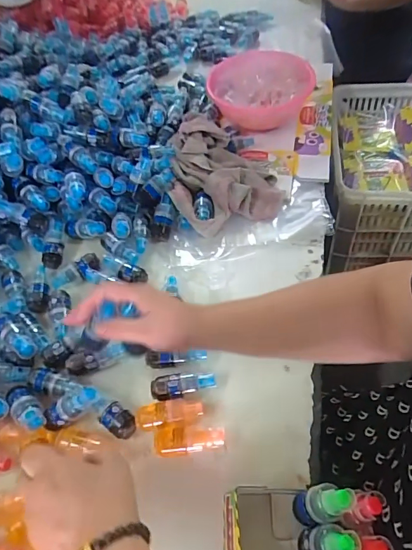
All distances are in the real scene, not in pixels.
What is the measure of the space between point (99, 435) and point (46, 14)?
1089 millimetres

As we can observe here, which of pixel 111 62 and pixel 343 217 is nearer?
pixel 343 217

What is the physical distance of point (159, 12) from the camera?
1.152 meters

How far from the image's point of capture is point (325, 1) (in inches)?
41.27

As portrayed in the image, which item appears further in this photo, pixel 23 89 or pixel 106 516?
pixel 23 89

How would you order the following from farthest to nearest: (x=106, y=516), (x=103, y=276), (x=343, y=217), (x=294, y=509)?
1. (x=343, y=217)
2. (x=103, y=276)
3. (x=294, y=509)
4. (x=106, y=516)

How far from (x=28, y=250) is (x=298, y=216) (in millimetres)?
447

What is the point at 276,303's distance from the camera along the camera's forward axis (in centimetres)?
39.8

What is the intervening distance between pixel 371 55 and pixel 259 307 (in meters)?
1.079

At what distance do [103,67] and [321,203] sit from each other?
0.615 m

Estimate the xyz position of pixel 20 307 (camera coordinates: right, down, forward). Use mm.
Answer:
(-262, 47, 576)

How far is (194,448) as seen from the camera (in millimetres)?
435

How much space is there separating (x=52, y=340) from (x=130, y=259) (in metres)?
0.162

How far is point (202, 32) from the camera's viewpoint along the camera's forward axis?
1064 millimetres

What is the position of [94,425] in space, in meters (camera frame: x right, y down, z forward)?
(-0.132, 0.182, 0.481)

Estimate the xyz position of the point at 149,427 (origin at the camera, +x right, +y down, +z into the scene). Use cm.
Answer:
(-6.3, 17.6, 45.7)

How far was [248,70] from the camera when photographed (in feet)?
2.769

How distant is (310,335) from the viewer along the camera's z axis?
15.71 inches

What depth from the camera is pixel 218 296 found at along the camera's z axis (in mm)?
577

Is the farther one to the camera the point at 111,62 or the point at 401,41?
the point at 401,41

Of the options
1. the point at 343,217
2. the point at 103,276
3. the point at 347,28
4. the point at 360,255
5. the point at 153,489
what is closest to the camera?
the point at 153,489

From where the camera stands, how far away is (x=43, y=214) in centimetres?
67.2

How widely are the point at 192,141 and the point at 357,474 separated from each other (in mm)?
559
